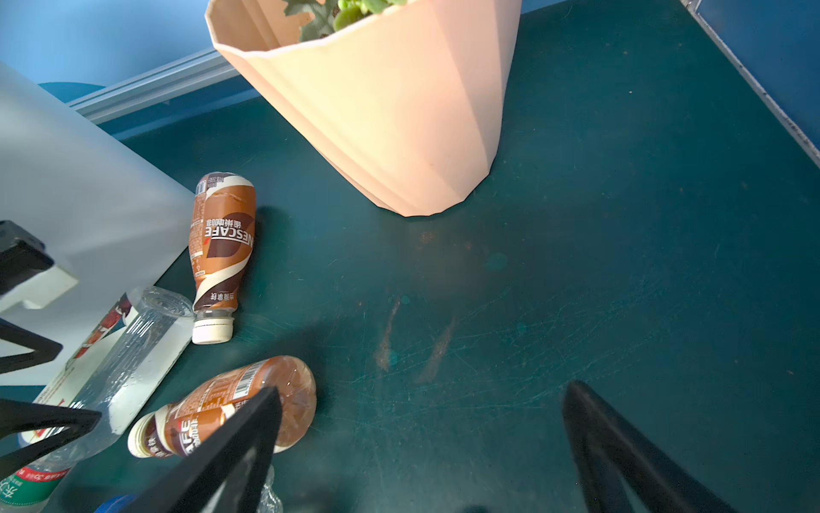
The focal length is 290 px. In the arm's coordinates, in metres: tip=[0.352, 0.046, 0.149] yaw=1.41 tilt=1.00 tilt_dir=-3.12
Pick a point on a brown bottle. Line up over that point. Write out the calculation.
Brown bottle: at (172, 430)
Spot straight below the gripper: (459, 408)
Offset right in the picture ≈ -0.200 m
Offset up in the picture ≈ -0.011 m
Picture right, in the arm's axes = (cos(yaw), sin(yaw)) = (cos(1.41), sin(1.41)) = (0.160, 0.987)
Picture up, in the arm's axes = (-sin(yaw), cos(yaw)) = (-0.987, 0.160)
Move = offset right * picture right + offset up * picture up = -0.200 * (0.160, 0.987) + (-0.011) * (-0.987, 0.160) = (-0.021, -0.199) m
Goal = tip + move = (0.352, 0.046) + (-0.021, -0.199) = (0.331, -0.153) m
Length of the move = sqrt((-0.021)^2 + (-0.199)^2) = 0.200 m
Lined up before moving (within 0.02 m)? 0.200 >= 0.02, so no
